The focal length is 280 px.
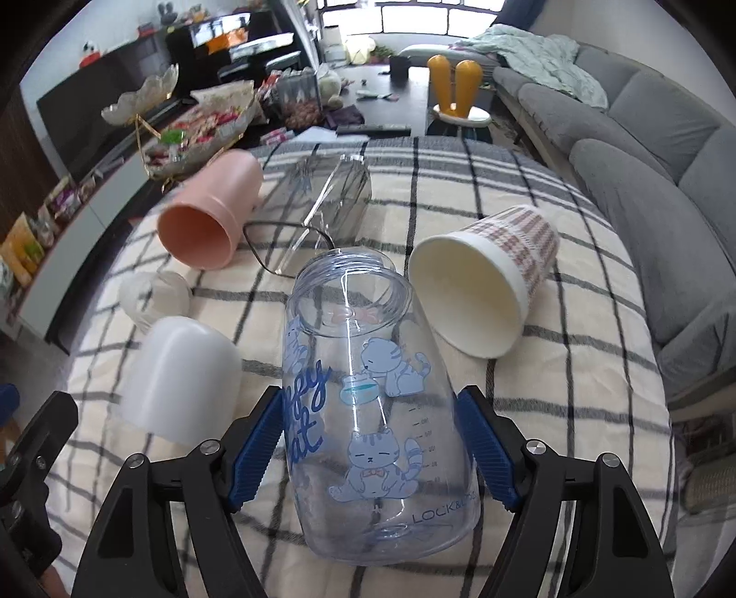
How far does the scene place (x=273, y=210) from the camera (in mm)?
164

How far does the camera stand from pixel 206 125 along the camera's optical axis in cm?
44.4

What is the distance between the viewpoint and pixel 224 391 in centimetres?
12.7

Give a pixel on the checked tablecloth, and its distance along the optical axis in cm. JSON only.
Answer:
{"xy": [575, 414], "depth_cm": 13.6}

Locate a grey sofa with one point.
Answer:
[644,152]

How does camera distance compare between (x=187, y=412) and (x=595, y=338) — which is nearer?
(x=187, y=412)

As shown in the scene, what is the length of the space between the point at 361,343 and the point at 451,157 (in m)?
0.279

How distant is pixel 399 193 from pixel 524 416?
0.209m

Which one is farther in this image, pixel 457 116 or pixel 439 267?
pixel 457 116

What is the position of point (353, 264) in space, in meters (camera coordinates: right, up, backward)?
(-0.008, 0.021, -0.116)

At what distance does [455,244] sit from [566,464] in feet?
0.328

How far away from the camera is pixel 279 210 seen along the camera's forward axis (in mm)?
162

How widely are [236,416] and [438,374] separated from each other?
127 mm

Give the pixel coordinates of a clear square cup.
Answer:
[322, 203]

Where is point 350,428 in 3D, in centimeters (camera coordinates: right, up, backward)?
(-0.6, -3.2, -7.7)

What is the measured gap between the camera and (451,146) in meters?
0.290

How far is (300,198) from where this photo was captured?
0.168 m

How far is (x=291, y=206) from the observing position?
0.538 ft

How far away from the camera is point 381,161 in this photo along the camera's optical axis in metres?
0.275

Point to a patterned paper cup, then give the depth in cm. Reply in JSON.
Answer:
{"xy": [488, 281], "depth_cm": 11.9}

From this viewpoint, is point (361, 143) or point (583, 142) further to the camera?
point (583, 142)

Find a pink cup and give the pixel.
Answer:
(212, 216)
